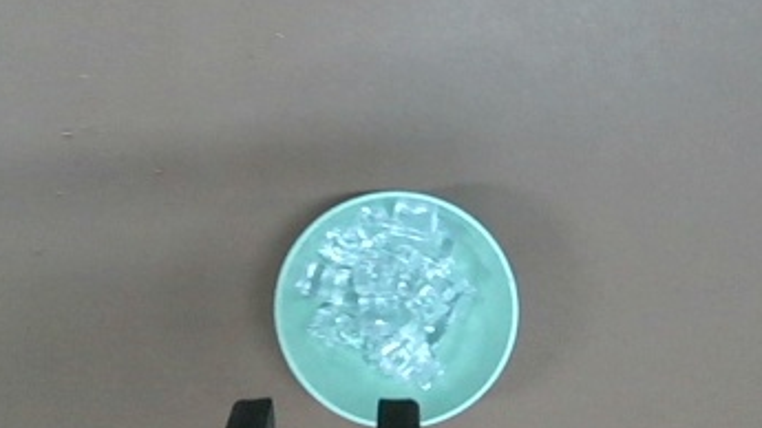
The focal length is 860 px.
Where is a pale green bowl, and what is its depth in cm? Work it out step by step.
Position in the image: (475, 351)
Opposite edges: (274, 308), (517, 308)
Apparent span = 517 - 274 = 243 px
True span ≈ 13.6 cm
Depth = focal length * true span / apparent span = 860 * 13.6 / 243 = 48.1 cm
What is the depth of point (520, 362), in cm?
52.7
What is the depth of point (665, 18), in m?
0.51
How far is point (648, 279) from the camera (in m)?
0.52
